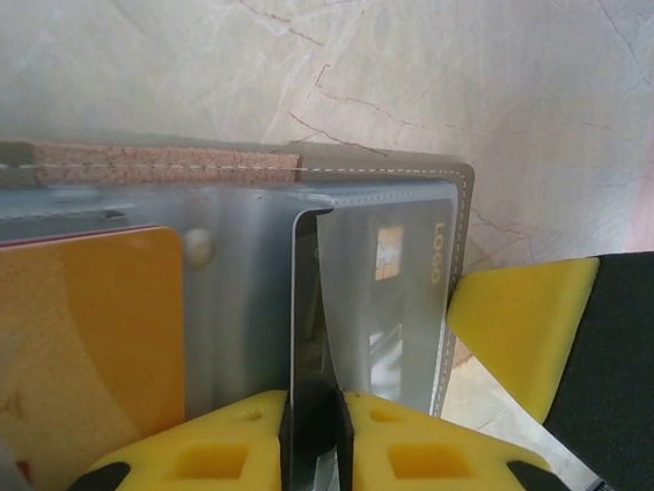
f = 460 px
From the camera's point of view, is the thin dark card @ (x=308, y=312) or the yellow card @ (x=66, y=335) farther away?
It's the thin dark card.

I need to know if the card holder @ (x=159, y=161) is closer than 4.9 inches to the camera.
yes

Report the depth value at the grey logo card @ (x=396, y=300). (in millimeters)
Roughly 102 millimeters.

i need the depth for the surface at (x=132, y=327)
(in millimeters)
The camera is 62 millimeters from the surface at (x=132, y=327).

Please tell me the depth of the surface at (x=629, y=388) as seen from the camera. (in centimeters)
About 8.4 centimeters.

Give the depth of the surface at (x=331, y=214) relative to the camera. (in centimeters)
Roughly 8.1 centimeters from the viewpoint.

